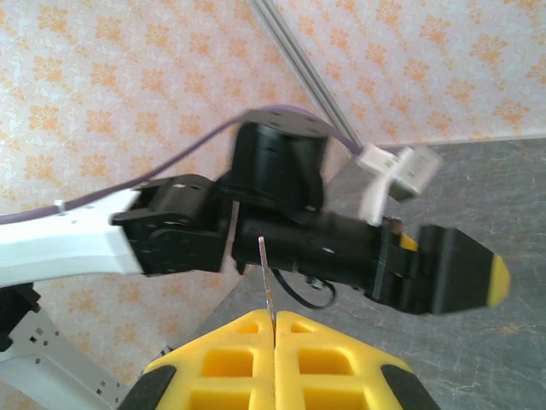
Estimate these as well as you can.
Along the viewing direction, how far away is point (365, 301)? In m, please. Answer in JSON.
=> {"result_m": 0.521}
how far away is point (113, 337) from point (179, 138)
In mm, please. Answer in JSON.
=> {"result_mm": 463}
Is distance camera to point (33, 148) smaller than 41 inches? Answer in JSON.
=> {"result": true}
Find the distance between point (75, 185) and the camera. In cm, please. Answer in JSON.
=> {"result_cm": 66.6}
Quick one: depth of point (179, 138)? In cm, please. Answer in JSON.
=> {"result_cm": 75.7}
